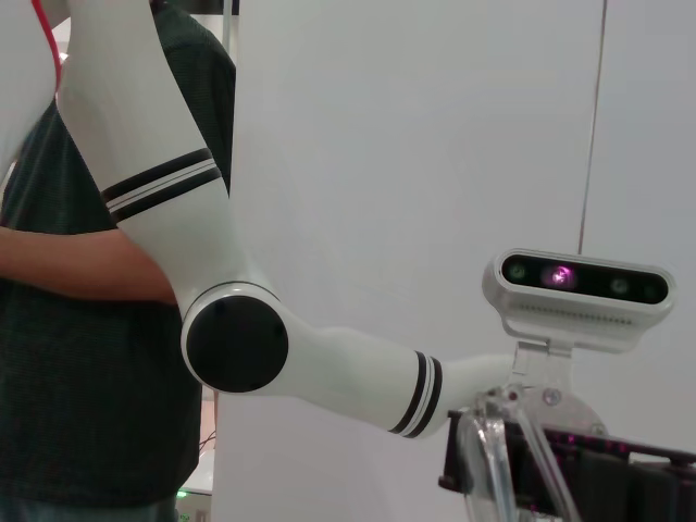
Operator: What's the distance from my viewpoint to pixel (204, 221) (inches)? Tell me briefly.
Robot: Maybe 14.5 inches.
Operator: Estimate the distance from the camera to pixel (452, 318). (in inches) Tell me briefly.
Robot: Maybe 27.8 inches.
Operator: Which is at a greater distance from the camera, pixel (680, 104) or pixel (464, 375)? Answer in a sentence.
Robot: Pixel (680, 104) is the farther one.
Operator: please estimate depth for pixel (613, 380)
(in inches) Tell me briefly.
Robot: 27.1 inches, roughly.
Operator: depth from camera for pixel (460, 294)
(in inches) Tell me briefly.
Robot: Roughly 27.7 inches.
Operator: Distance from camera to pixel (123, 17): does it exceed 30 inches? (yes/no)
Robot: no
